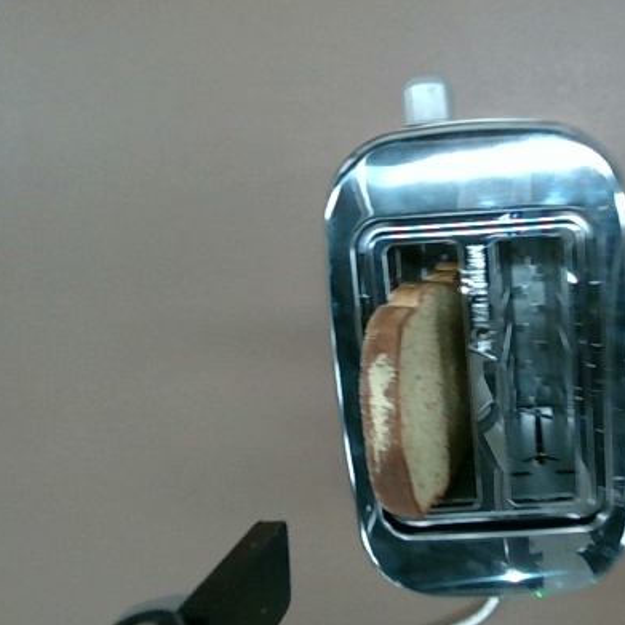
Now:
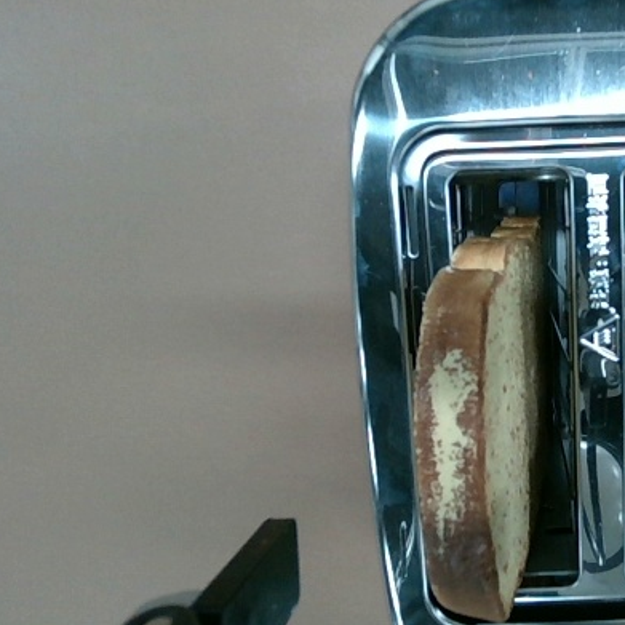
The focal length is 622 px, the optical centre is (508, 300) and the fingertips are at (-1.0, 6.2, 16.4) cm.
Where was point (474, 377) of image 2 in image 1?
[394, 369]
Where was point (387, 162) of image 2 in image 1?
[348, 240]
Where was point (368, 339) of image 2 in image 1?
[340, 350]
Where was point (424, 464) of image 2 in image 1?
[366, 419]
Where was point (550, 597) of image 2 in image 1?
[460, 514]
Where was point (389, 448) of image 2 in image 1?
[354, 418]
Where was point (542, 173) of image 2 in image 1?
[446, 244]
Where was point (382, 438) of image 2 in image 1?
[350, 412]
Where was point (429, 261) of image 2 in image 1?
[375, 300]
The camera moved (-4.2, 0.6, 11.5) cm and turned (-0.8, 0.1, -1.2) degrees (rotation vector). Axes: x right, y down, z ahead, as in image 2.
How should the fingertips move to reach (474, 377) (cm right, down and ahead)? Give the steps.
Same point in image 1: (394, 369)
Lens distortion: small
With the camera's turn undone = (394, 369) rotated by (0.8, -0.1, 1.2) degrees = (392, 358)
Parallax in x = 392 − 474 = -82 px
Pixels from centre = 392 − 508 = -116 px
Depth = (focal length × move right − pixels from centre × move ahead) / parallax = (622 × (-4.2) − (-116) × 11.5) / (-82) = (-2612.4 − (-1334)) / (-82) = -1278.4 / (-82) = 15.6 cm
Right of the camera = (x − centre x) × depth / focal length = (474 − 508) × 15.6 / 622 = -0.9 cm
Down from the camera = (y − centre y) × depth / focal length = (377 − 300) × 15.6 / 622 = 1.9 cm
Offset = (right, down, depth) − fingertips = (-0.9, 1.9, 15.6) − (-1.0, 6.2, 16.4) = (0.1, -4.3, -0.8) cm
Is that point where the fingertips would close? no
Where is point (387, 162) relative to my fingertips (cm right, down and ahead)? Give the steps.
Same point in image 1: (348, 240)
Lens distortion: small
With the camera's turn undone = (348, 240) rotated by (0.8, -0.1, 1.2) degrees = (348, 228)
Parallax in y = 228 − 162 = 66 px
Pixels from centre = 228 − 300 = -72 px
Depth = (focal length × move down − pixels from centre × move ahead) / parallax = (622 × 0.6 − (-72) × 11.5) / 66 = (373.2 − (-828)) / 66 = 1201.2 / 66 = 18.2 cm
Right of the camera = (x − centre x) × depth / focal length = (387 − 508) × 18.2 / 622 = -3.5 cm
Down from the camera = (y − centre y) × depth / focal length = (162 − 300) × 18.2 / 622 = -4.0 cm
Offset = (right, down, depth) − fingertips = (-3.5, -4.0, 18.2) − (-1.0, 6.2, 16.4) = (-2.5, -10.2, 1.8) cm
Is that point where the fingertips would close? no
